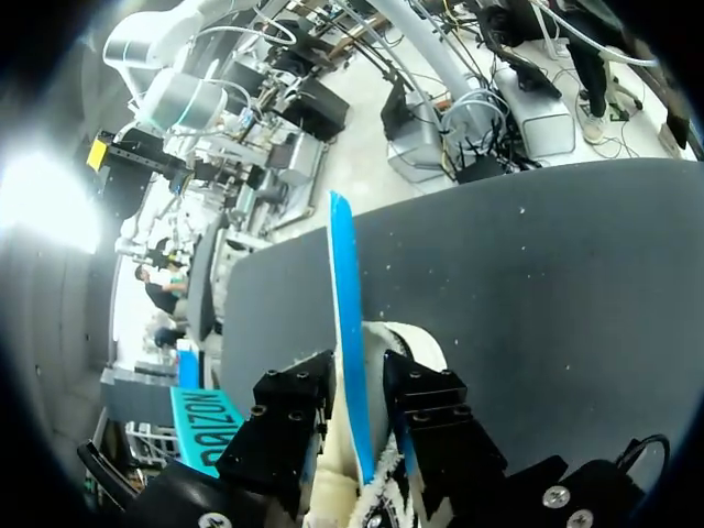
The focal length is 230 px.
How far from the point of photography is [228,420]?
351mm

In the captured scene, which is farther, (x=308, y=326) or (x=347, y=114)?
(x=347, y=114)

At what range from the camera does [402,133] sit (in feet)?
2.756

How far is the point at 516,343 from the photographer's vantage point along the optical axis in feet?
0.402

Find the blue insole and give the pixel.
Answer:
(343,286)

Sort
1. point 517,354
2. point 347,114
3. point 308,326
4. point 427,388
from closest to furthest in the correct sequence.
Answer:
point 427,388
point 517,354
point 308,326
point 347,114

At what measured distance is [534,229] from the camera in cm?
12.8

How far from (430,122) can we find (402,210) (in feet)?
2.660

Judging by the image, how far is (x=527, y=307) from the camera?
0.404 feet

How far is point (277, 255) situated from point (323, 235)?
132 mm

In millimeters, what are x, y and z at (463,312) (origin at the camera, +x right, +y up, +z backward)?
(76, -30, -155)

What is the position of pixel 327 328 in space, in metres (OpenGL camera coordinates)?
(-0.035, -0.064, -0.254)

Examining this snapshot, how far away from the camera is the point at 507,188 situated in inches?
5.78

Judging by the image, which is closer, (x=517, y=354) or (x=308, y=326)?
(x=517, y=354)

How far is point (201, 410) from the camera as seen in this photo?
35.1 centimetres

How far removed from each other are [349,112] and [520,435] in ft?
7.919

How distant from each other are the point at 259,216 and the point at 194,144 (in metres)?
1.441

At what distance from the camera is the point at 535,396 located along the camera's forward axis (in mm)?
102
